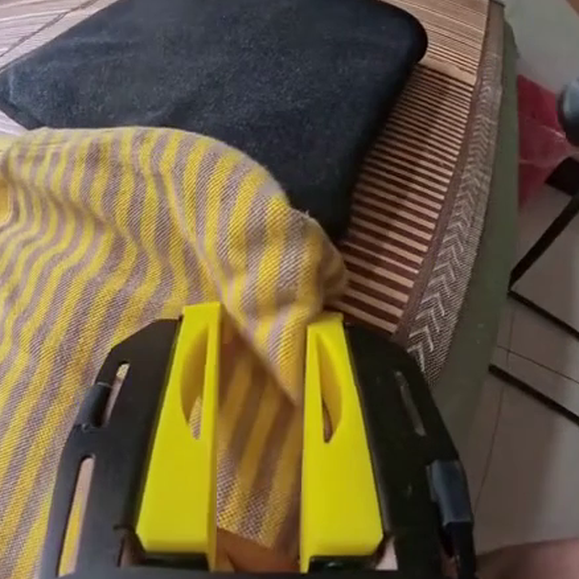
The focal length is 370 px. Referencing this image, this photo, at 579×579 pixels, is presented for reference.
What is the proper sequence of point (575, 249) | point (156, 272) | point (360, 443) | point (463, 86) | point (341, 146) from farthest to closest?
point (575, 249), point (463, 86), point (341, 146), point (156, 272), point (360, 443)

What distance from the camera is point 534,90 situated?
0.782m

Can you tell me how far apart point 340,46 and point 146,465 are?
1.067 feet

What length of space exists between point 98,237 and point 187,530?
16.3 centimetres

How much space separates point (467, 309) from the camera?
214 mm

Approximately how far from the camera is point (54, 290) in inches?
6.60

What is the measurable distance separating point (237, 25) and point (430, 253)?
0.263 meters

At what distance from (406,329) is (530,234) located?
3.248 feet

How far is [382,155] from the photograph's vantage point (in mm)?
265

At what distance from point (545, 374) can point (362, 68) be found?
778 millimetres

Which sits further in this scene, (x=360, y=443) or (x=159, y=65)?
(x=159, y=65)

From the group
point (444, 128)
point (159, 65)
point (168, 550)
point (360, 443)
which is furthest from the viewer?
point (444, 128)

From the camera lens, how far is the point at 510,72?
431mm

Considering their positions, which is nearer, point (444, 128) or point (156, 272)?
point (156, 272)

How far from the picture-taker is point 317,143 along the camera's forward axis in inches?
8.15

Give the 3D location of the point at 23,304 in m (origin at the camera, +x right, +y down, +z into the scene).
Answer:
(-0.139, 0.005, 0.165)

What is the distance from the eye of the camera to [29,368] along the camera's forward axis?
14.8 cm

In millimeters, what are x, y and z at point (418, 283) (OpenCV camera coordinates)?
(76, -5, 212)

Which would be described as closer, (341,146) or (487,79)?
(341,146)

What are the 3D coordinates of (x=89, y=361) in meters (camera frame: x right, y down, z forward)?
(-0.091, 0.031, 0.153)

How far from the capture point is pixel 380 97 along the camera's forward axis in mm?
245

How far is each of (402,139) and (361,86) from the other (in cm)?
5.6

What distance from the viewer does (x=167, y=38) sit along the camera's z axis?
27.7cm
